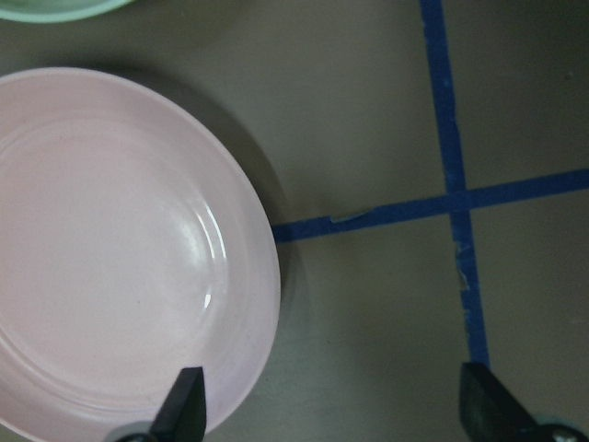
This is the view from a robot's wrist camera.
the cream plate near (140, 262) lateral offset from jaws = 9.7 cm left.
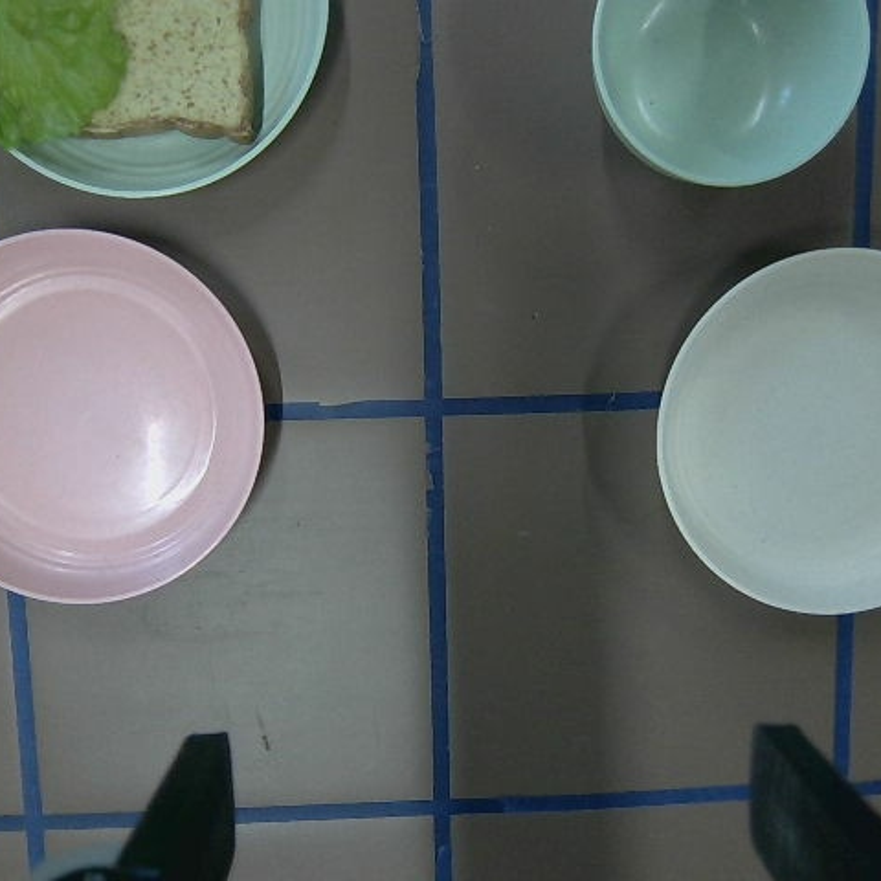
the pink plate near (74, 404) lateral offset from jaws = 20.7 cm left.
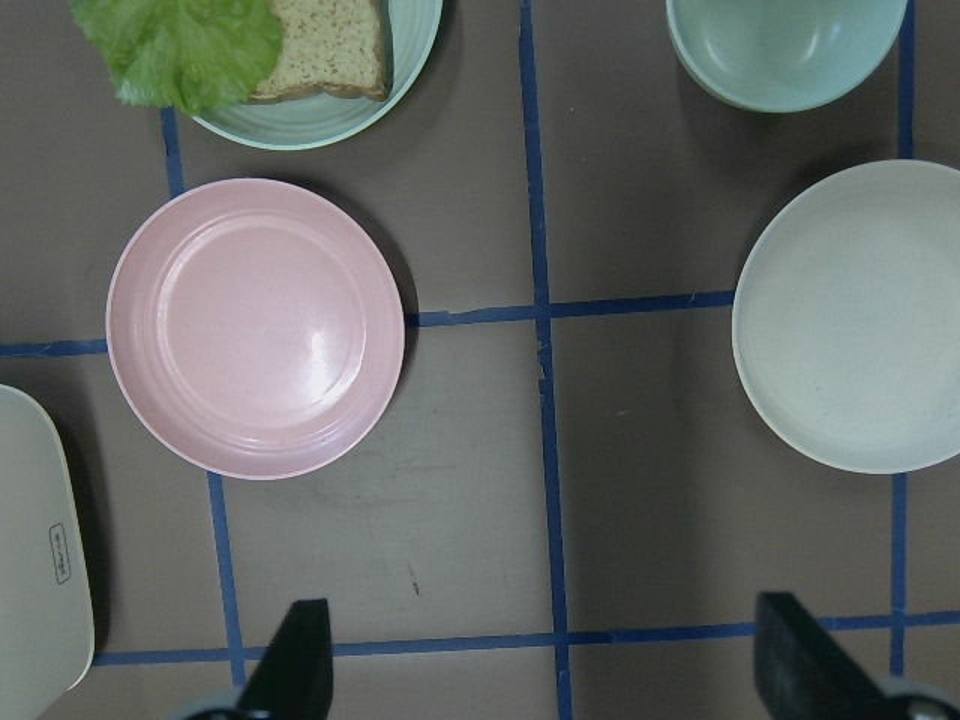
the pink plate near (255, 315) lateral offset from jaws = 17.3 cm left.
